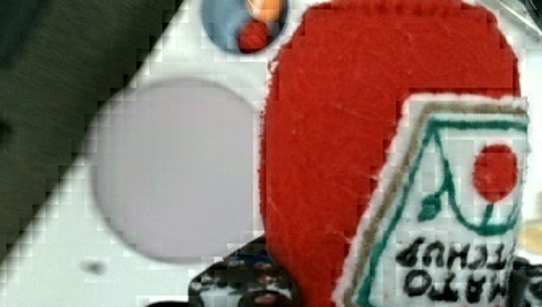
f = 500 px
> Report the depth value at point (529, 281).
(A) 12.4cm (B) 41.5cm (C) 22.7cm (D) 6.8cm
A
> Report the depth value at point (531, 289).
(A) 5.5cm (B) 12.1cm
B
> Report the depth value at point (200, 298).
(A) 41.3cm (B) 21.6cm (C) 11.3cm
C
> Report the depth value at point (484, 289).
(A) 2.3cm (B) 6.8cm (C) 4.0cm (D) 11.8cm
D
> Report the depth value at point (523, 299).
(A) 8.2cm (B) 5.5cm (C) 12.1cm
C
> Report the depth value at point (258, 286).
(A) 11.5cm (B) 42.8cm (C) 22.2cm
A
